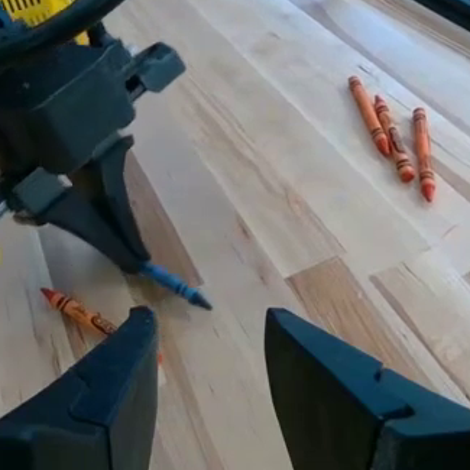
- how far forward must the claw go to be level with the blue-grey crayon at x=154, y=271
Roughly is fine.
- 17 centimetres
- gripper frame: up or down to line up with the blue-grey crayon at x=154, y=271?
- Down
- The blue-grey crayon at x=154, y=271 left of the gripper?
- Yes
